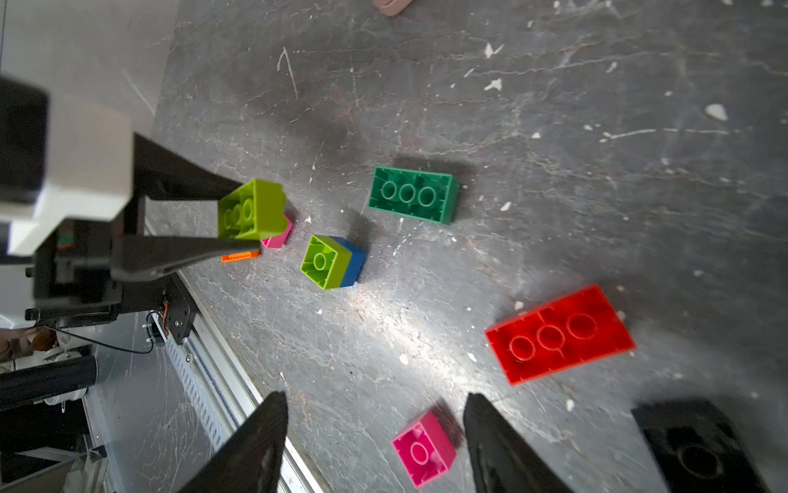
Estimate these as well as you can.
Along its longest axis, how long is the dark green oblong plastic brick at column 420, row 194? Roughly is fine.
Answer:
around 0.07 meters
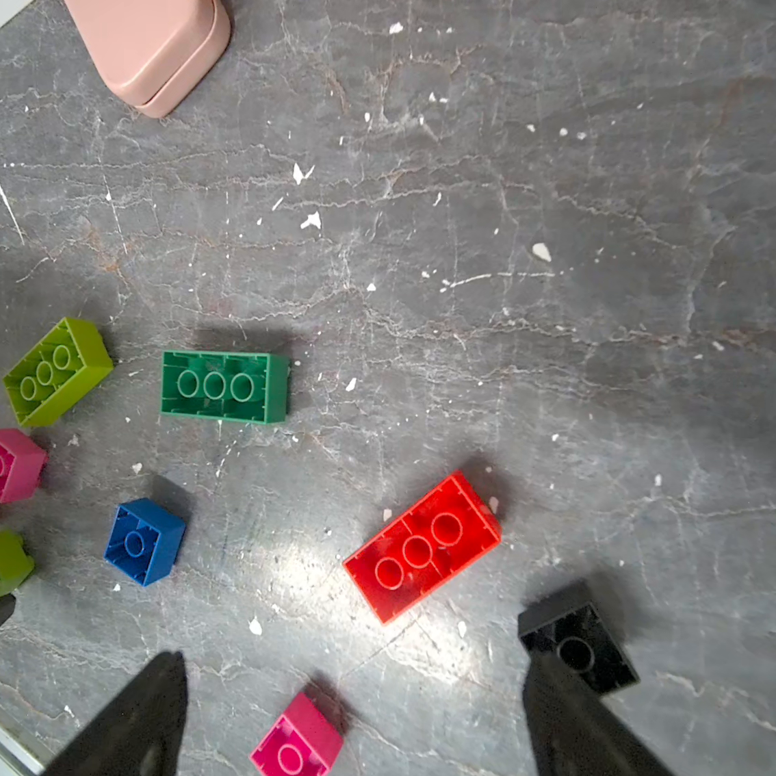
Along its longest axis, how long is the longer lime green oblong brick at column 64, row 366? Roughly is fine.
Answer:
around 0.07 meters
